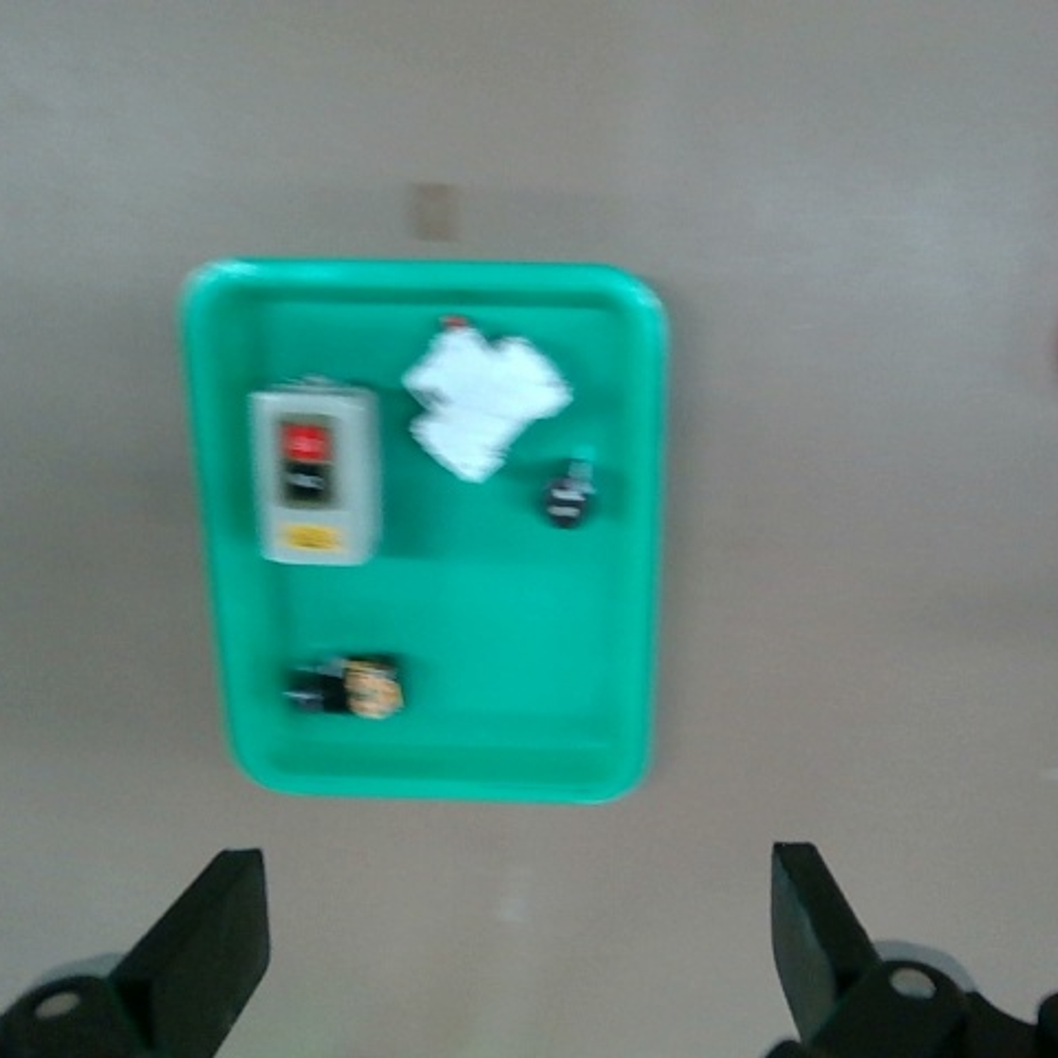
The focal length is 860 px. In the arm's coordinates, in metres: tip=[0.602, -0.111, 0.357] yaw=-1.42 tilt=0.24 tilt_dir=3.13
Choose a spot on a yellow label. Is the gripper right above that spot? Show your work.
Yellow label: at (309, 538)
Going straight down, the gripper lands at: (582, 449)
Offset right in the image: about -0.152 m
Offset up in the image: about -0.038 m
Image right, in the arm's axes = (cos(yaw), sin(yaw)) = (cos(-1.42), sin(-1.42)) = (0.150, -0.989)
Image up, in the arm's axes = (-sin(yaw), cos(yaw)) = (0.989, 0.150)
Move = offset right * image right + offset up * image up = -0.152 * (0.150, -0.989) + (-0.038) * (0.989, 0.150) = (-0.060, 0.145) m
New position = tip + move = (0.602, -0.111) + (-0.060, 0.145) = (0.542, 0.034) m
Length of the move = sqrt((-0.060)^2 + 0.145^2) = 0.157 m
Lined up (within 0.02 m)? 0.157 >= 0.02, so no
